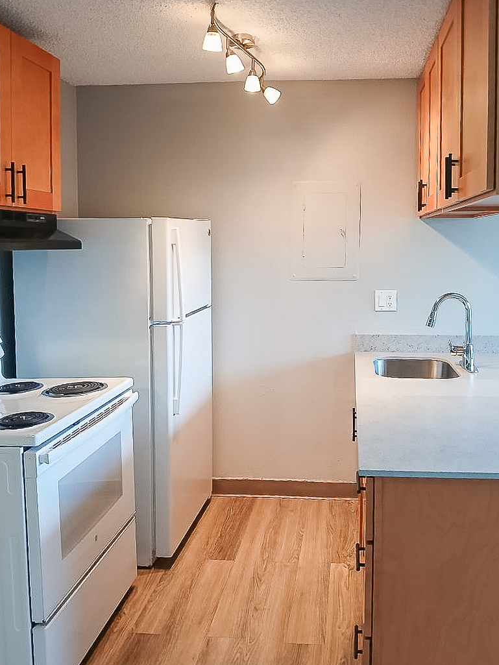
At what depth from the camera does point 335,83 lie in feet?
13.8

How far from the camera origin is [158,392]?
3491mm

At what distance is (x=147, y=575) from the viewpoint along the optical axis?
347 cm

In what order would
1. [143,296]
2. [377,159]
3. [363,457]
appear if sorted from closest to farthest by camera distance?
1. [363,457]
2. [143,296]
3. [377,159]

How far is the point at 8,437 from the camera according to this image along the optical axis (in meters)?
2.32

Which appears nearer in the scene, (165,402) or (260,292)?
(165,402)

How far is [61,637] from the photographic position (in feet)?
8.10

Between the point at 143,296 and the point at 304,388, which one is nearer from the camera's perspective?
the point at 143,296

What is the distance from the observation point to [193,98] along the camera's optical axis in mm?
4308

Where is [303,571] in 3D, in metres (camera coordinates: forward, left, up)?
(3.50, -0.24, -1.05)

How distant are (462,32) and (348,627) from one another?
82.9 inches

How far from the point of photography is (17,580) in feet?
7.67

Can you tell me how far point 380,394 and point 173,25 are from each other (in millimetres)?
1623

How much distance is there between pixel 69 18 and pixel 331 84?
1.66 meters

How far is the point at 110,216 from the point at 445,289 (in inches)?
72.8

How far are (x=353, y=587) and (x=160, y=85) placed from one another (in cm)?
274

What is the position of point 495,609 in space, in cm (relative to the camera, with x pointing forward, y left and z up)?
(204, -63, -71)

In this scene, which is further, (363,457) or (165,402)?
(165,402)

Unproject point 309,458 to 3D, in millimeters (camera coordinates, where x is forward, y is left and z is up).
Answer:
(4463, -332, -701)

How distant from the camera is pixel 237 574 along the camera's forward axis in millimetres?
3479

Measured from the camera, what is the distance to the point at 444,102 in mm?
2986

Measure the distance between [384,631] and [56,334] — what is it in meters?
2.05

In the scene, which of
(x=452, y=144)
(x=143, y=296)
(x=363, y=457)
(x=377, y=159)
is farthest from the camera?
(x=377, y=159)
